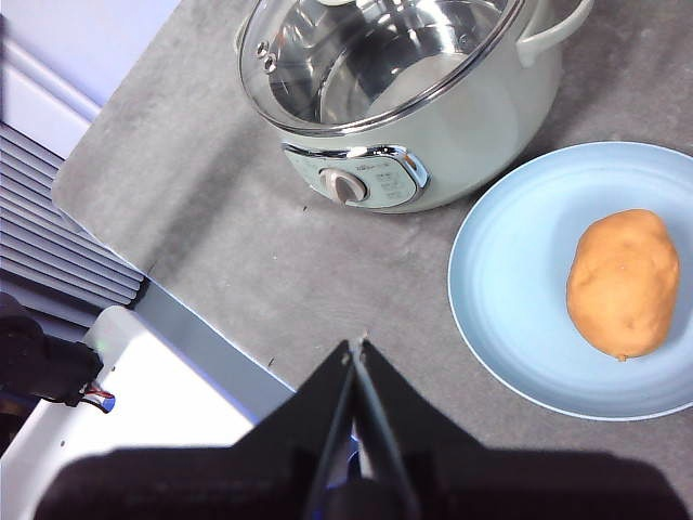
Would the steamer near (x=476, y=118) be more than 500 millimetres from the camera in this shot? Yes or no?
No.
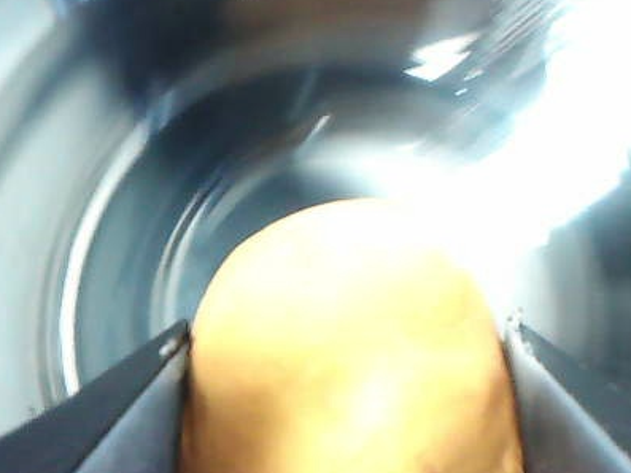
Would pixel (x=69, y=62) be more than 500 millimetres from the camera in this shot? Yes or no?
No.
